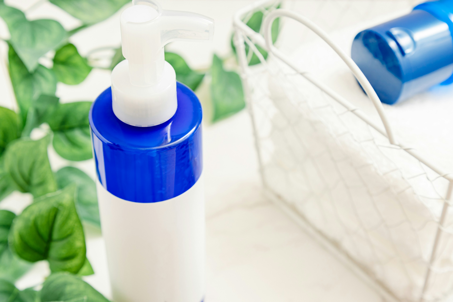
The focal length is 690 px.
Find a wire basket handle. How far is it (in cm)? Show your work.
Location: (336, 49)
Endpoints: (270, 12), (396, 141)
Size in pixels = sqrt((396 - 270)^2 + (141 - 12)^2) = 180 px
Physical size ≈ 9.5 cm
Distance = focal length * physical size / size in pixels = 690 * 9.5 / 180 = 36.4 cm
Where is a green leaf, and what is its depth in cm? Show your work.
Location: (51, 232)
Endpoints: (42, 196), (60, 271)
Size in pixels = sqrt((60 - 42)^2 + (271 - 196)^2) = 77 px
Physical size ≈ 4.4 cm
Distance = focal length * physical size / size in pixels = 690 * 4.4 / 77 = 39.4 cm
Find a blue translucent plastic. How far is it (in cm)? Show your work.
Location: (147, 150)
Endpoints: (94, 155), (201, 146)
Size in pixels = sqrt((201 - 94)^2 + (155 - 146)^2) = 107 px
Physical size ≈ 5.3 cm
Distance = focal length * physical size / size in pixels = 690 * 5.3 / 107 = 34.2 cm
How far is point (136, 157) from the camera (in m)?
0.336
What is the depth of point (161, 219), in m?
0.365
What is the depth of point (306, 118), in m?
0.434
